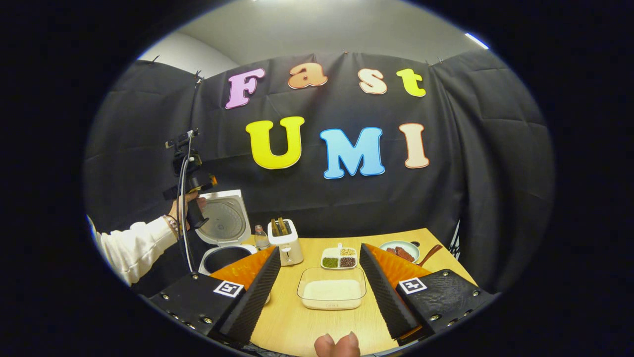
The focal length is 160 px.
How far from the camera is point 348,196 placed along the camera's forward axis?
882mm

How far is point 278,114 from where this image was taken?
2.587 feet

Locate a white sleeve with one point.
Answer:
(136, 247)

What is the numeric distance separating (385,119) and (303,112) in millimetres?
466

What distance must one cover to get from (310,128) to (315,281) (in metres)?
0.82

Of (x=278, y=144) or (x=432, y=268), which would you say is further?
(x=278, y=144)

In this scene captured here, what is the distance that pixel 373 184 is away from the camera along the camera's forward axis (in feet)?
2.85

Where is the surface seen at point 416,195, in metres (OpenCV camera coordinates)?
(0.612, 0.100, 0.854)

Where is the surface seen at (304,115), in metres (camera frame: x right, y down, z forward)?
(-0.072, -0.407, 0.798)

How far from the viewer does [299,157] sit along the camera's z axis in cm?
84.4

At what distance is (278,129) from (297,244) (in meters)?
0.65

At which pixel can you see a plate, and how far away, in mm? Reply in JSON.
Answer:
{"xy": [399, 250], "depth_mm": 591}

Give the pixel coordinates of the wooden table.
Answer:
(296, 322)

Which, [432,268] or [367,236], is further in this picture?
[367,236]

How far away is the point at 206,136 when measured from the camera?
77.3 cm

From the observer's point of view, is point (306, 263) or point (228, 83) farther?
point (228, 83)

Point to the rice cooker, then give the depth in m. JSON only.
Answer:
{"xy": [224, 232], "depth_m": 0.503}

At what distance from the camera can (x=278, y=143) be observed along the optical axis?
2.687 ft

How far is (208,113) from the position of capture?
75.1 centimetres

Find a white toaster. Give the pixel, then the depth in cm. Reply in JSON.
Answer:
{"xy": [286, 242], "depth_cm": 57.3}

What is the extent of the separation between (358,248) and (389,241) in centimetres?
17.3

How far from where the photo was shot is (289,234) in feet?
2.02
